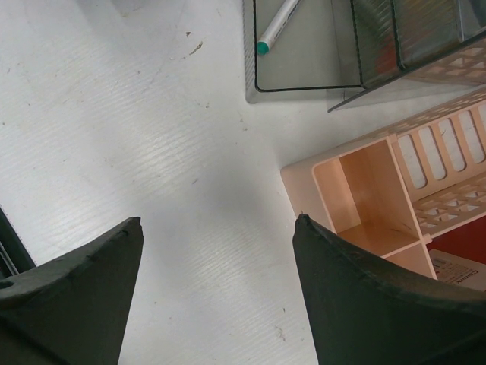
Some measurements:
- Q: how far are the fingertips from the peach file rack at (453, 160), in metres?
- The distance from the fingertips to the peach file rack at (453, 160) is 0.312 metres.
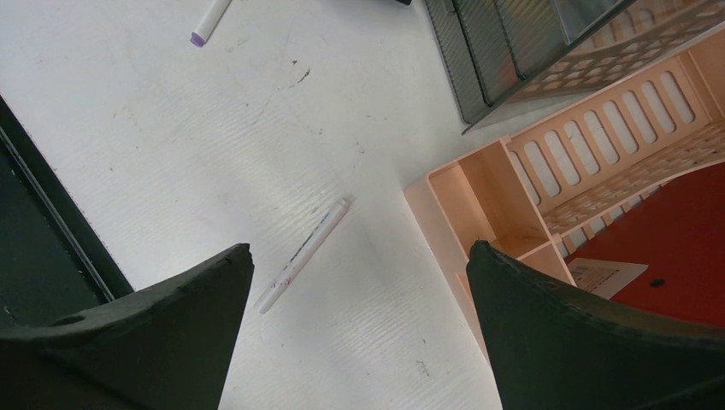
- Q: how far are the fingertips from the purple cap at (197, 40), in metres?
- The distance from the fingertips to the purple cap at (197, 40) is 0.298 metres.
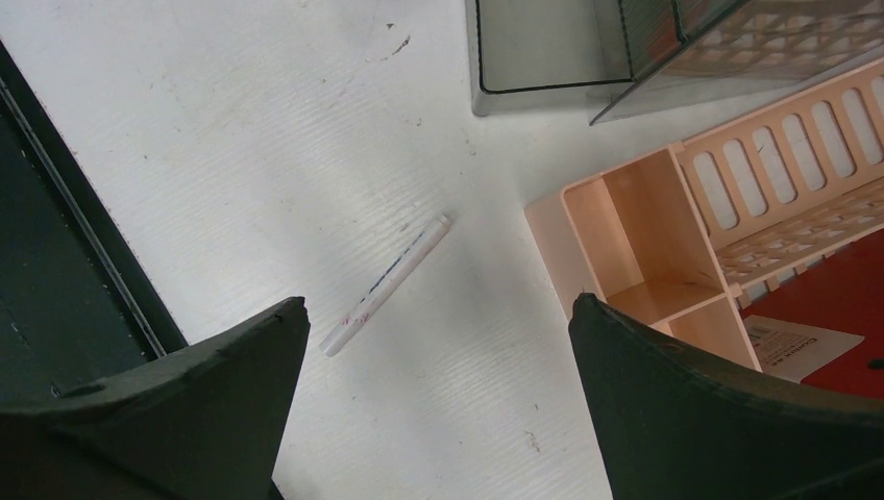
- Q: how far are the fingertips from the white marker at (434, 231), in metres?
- The distance from the fingertips to the white marker at (434, 231) is 0.164 metres.
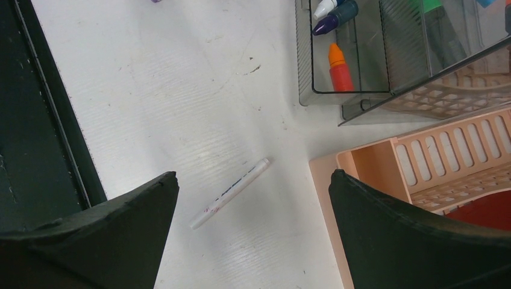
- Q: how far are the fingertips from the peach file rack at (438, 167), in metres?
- The distance from the fingertips to the peach file rack at (438, 167) is 0.335 metres.
